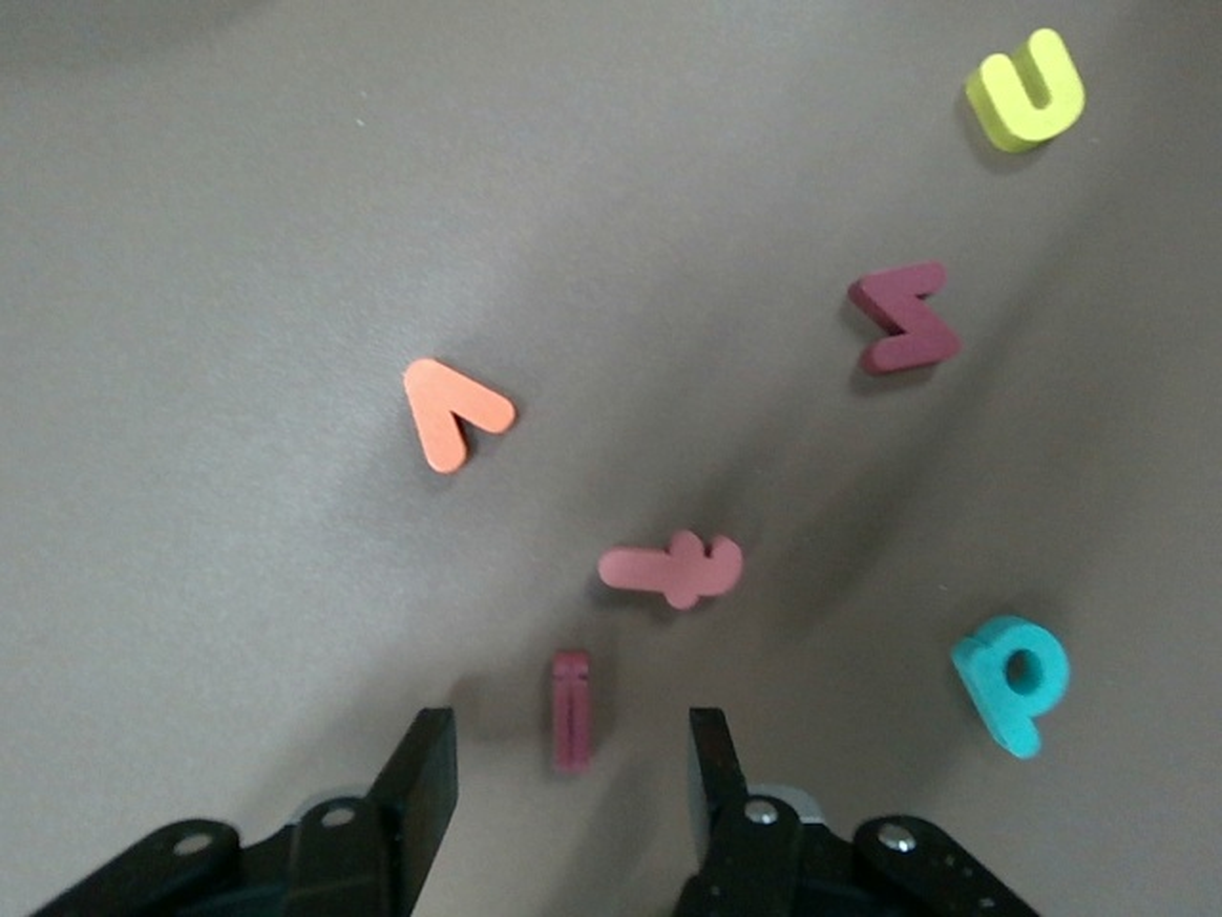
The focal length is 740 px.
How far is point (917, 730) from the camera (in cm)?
18.9
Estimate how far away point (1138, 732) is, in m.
0.196
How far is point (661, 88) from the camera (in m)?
0.178
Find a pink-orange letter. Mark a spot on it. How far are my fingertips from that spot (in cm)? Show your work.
Where the fingertips would meet: pixel (570, 746), depth ≈ 16.4 cm
Pink-orange letter: pixel (673, 566), depth ≈ 17.4 cm
Ahead = object depth - fingertip depth = 17.4 - 16.4 = 1.0 cm
Right of the fingertips ≈ 2.3 cm
Down from the fingertips ≈ -3.9 cm
Distance = √(ahead² + right² + down²) = √(1.0² + 2.3² + (-3.9)²) = 4.6 cm
